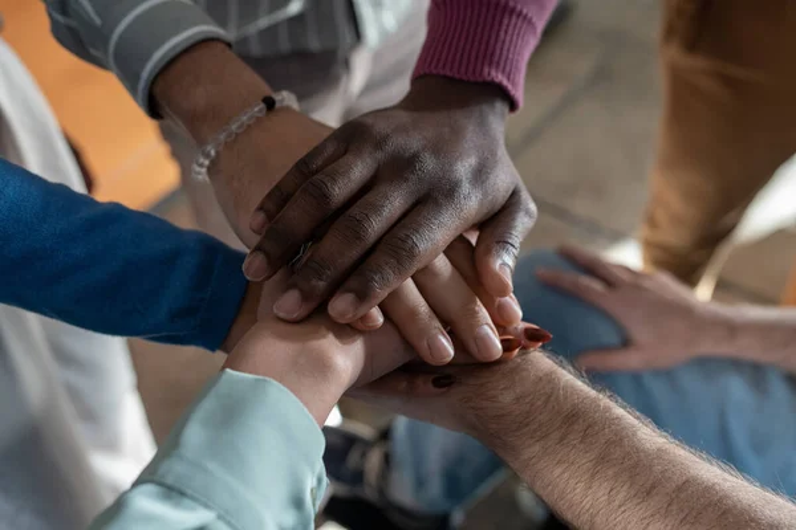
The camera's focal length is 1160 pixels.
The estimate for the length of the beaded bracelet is six centimetres.
